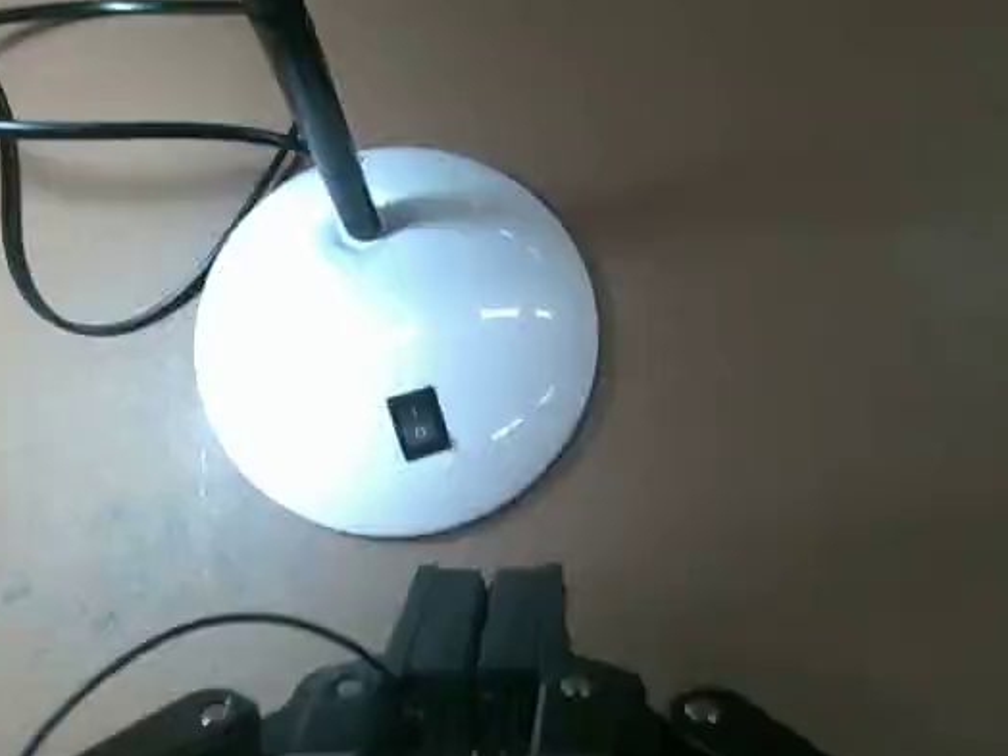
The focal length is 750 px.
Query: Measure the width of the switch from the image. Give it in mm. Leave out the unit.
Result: 16
